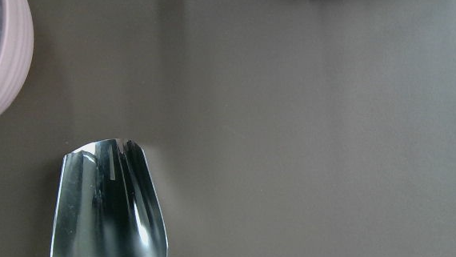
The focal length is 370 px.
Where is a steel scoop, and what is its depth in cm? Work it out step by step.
Pixel: (109, 241)
Opposite edges: (52, 236), (167, 250)
Span in pixels = √((167 − 52)² + (250 − 236)²) = 116 px
Actual span ≈ 9.7 cm
Depth = focal length × actual span ÷ span in pixels = 370 × 9.7 ÷ 116 = 30.9 cm
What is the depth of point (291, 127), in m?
0.343
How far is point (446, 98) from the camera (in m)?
0.346
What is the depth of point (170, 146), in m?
0.341
